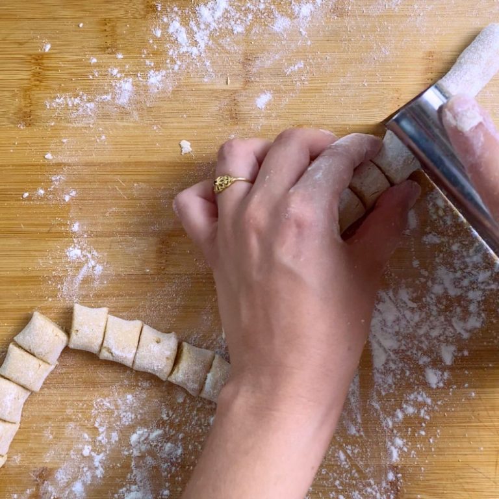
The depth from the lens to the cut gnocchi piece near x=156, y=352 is 0.407 m.
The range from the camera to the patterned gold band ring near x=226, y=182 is 0.381 m.
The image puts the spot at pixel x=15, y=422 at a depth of 0.414 m.
